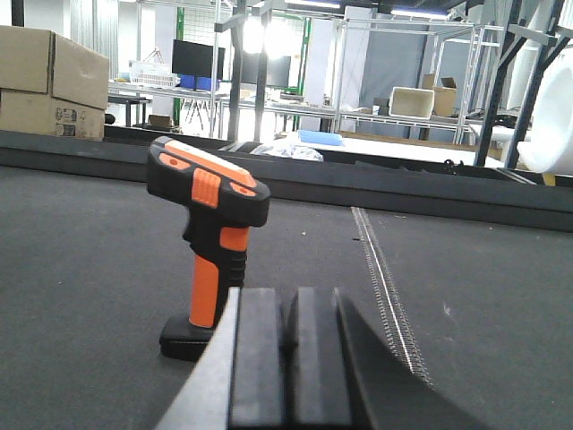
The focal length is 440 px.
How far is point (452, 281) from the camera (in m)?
0.597
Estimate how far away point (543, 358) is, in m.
0.435
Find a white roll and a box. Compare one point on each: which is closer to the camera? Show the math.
White roll: pixel (548, 152), depth: about 132.4 cm
Box: pixel (27, 112), depth: about 94.5 cm
Depths: 94.5 < 132.4
Answer: box
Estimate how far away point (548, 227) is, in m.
0.891
